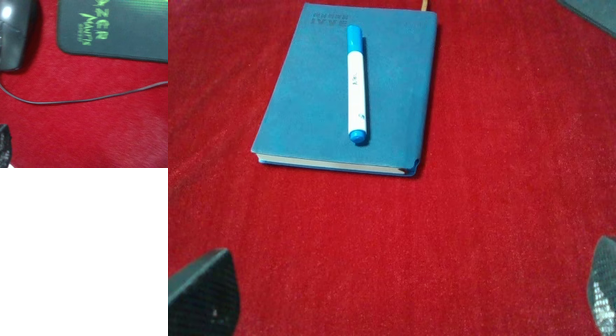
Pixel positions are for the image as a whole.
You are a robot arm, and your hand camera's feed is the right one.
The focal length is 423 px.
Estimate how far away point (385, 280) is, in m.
0.334
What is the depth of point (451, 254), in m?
0.344
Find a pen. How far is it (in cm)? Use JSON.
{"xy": [355, 84], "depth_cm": 40.5}
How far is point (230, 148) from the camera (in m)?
0.405
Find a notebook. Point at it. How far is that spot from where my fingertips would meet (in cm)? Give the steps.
Where the fingertips would meet: pixel (407, 274), depth ≈ 12.4 cm
Notebook: pixel (392, 84), depth ≈ 42.1 cm
Ahead = object depth - fingertip depth = 42.1 - 12.4 = 29.7 cm
Right of the fingertips ≈ -0.7 cm
Down from the fingertips ≈ -11.6 cm
Total distance = √(ahead² + right² + down²) = √(29.7² + (-0.7)² + (-11.6)²) = 31.9 cm
